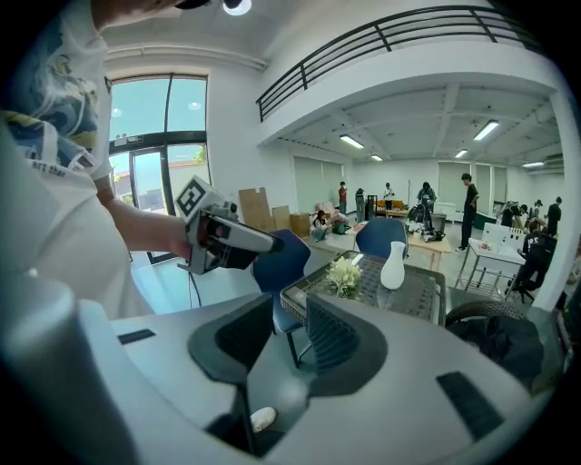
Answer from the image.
Compute the depth of the flowers in camera coordinates.
approx. 0.56 m

What is the Euclidean distance between the spot at pixel [298, 205] and the spot at pixel [230, 198]?
approx. 2.26 m

What's the z-distance of the spot at pixel [359, 192] from the camera?
approx. 4.83 m

